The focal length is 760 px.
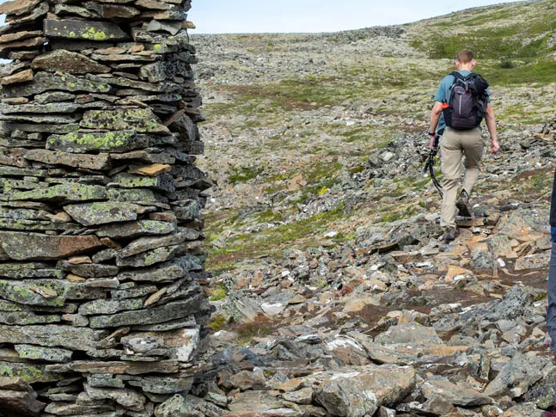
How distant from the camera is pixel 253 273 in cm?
2093

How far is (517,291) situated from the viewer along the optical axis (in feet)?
44.2

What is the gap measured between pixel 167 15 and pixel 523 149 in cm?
2139

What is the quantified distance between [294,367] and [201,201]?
2953mm

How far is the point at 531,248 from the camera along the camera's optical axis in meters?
16.7

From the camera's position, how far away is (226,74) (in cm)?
7066

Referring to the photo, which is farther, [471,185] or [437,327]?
[471,185]

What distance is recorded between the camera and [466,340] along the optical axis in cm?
1240

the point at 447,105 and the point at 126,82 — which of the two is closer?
the point at 126,82

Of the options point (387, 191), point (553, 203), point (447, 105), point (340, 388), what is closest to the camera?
point (553, 203)

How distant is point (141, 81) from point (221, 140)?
118 feet

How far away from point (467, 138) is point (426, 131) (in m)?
23.9

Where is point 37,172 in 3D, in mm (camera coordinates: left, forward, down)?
(3146, 10296, -474)

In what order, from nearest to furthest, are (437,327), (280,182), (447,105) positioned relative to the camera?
(437,327)
(447,105)
(280,182)

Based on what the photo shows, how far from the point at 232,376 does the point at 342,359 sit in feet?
6.04

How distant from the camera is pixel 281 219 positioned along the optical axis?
99.8ft

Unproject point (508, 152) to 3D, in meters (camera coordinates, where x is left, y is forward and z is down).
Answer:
(-8.94, 28.92, -2.17)

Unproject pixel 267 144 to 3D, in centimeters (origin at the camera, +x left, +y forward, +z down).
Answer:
(56, 4424, -373)

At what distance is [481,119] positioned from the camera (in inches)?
638

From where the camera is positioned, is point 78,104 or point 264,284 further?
point 264,284

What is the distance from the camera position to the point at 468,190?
1777 cm

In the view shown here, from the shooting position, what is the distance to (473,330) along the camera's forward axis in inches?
501

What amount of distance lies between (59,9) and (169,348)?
181 inches
